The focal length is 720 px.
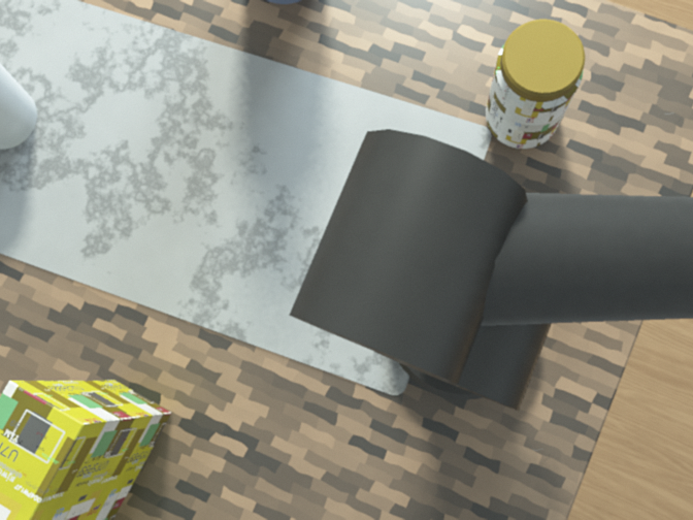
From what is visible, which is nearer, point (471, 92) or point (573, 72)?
point (573, 72)

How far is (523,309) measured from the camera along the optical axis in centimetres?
36.9

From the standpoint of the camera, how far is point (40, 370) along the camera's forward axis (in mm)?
638

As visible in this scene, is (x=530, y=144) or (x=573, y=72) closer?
(x=573, y=72)

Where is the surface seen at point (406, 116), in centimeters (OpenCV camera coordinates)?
(5.4, -12.7, 63.9)

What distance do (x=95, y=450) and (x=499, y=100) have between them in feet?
1.270

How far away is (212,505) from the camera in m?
0.603

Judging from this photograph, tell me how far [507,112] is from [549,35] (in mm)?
66

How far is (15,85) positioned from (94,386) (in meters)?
0.274

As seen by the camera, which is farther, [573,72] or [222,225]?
[222,225]

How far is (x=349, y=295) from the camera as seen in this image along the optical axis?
33.5 cm

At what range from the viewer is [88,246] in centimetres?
65.0

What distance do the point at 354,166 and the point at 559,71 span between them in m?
0.222

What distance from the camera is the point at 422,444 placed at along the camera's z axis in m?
0.594

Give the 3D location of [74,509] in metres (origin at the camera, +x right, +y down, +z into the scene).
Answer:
(-0.191, 0.175, 0.516)

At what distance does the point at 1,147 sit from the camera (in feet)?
2.183

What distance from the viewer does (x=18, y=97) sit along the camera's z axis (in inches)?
25.01
